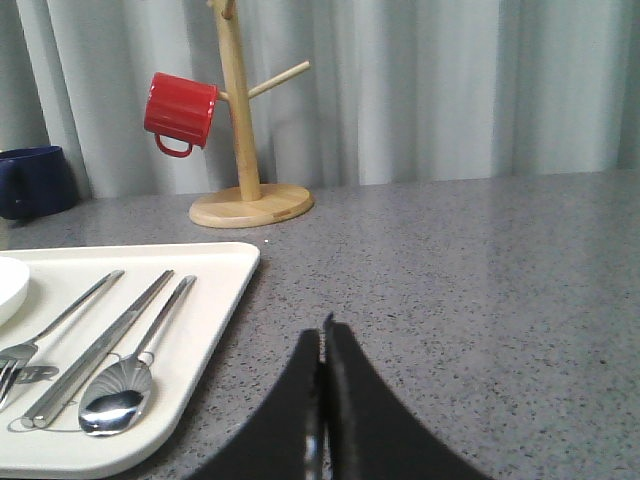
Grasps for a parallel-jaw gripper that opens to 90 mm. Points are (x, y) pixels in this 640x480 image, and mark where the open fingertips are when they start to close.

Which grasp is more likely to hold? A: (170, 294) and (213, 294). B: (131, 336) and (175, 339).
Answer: B

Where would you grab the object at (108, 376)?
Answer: [[131, 341], [171, 341]]

